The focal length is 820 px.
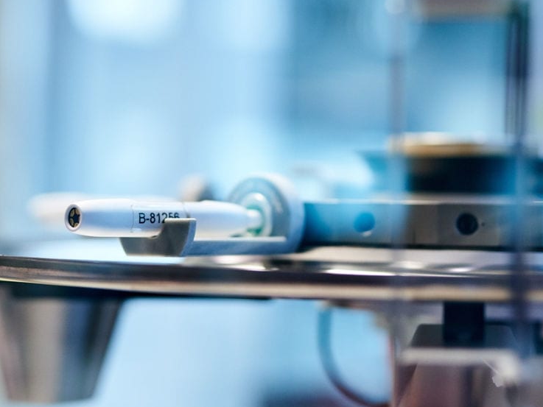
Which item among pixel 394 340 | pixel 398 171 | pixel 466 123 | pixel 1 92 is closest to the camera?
pixel 394 340

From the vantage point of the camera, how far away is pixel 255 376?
145 centimetres

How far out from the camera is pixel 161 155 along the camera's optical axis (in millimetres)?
1447

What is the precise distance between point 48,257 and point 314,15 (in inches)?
49.7

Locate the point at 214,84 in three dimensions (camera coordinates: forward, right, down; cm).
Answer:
(147, -10, -21)

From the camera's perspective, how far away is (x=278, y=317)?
139cm

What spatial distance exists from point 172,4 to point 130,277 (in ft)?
3.98

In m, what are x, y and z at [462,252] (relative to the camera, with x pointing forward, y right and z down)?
(0.33, 0.08, 0.02)

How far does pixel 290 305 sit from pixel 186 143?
1104 millimetres

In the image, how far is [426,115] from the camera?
1.06 meters

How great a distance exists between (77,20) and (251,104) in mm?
327

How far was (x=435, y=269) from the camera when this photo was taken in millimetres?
298

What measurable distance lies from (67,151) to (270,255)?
43.4 inches

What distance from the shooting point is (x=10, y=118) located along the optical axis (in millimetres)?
1311

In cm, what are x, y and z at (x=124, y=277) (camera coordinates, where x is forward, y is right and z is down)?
(30, -5, 3)

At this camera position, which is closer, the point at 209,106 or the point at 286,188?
the point at 286,188

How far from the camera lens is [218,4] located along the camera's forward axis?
1475 millimetres

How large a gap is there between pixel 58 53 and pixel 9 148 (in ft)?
0.64

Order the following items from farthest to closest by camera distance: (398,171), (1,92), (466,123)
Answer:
(1,92) > (466,123) > (398,171)

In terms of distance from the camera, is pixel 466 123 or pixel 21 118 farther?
pixel 21 118

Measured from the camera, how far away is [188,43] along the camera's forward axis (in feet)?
4.77

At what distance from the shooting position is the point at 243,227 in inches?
13.3

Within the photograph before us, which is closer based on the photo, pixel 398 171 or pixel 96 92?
pixel 398 171
